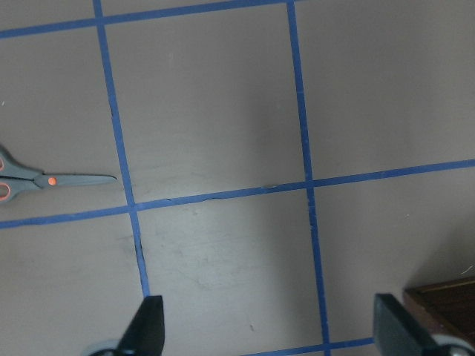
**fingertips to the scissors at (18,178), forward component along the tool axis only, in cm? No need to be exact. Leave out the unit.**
30

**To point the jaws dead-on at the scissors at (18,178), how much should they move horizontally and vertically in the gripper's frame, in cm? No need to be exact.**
left 30 and up 3

